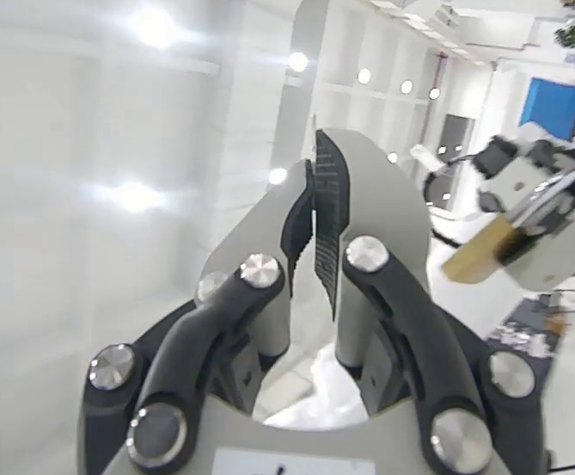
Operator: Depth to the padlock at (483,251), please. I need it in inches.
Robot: Maybe 7 inches.
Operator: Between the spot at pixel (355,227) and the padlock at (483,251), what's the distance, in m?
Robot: Approximately 0.09 meters.
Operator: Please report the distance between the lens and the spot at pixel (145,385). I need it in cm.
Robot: 7 centimeters from the camera.
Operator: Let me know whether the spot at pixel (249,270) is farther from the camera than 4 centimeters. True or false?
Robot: true
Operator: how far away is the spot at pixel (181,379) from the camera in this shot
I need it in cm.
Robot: 7 centimeters, roughly.
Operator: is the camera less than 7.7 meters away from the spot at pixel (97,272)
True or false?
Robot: true
